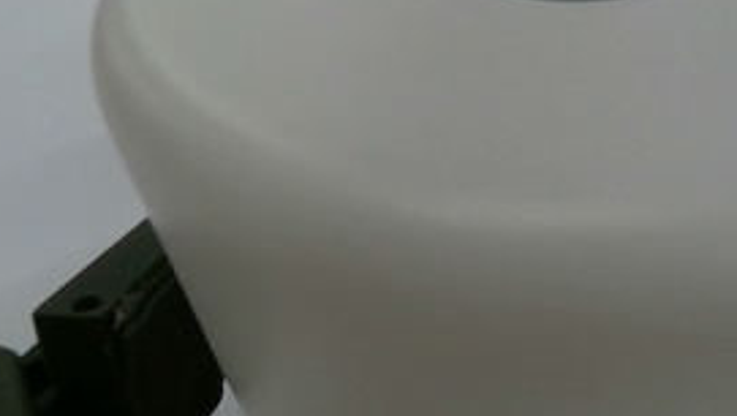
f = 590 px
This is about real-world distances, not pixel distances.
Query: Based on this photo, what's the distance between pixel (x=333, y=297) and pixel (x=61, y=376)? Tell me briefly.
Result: About 40 millimeters.
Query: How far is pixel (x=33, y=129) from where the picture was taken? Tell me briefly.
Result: About 220 millimeters.
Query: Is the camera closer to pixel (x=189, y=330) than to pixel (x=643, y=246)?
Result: No
